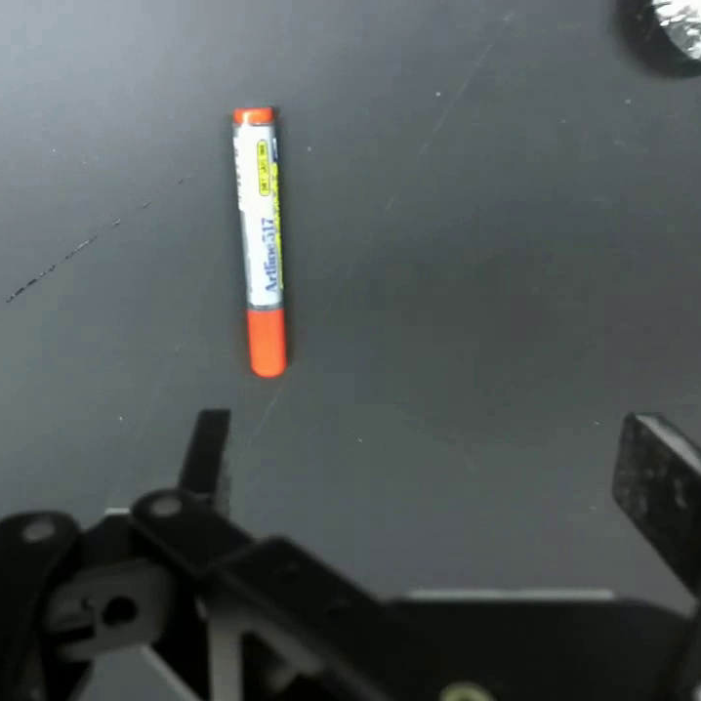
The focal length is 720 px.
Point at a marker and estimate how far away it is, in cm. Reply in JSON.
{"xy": [255, 118], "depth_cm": 31.2}
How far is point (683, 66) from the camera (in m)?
0.326
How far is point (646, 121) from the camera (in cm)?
33.5
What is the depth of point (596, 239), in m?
0.356
